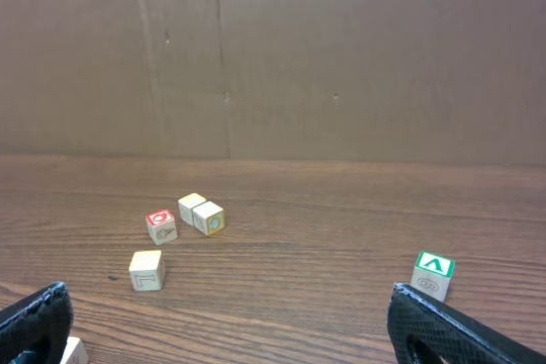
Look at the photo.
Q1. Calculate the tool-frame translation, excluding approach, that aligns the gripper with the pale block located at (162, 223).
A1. 84 mm to the left and 151 mm down

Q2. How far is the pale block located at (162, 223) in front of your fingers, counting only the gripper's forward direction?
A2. 283 mm

